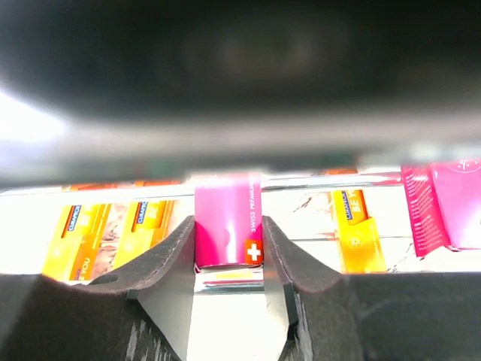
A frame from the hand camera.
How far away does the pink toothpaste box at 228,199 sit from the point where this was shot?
13.7 cm.
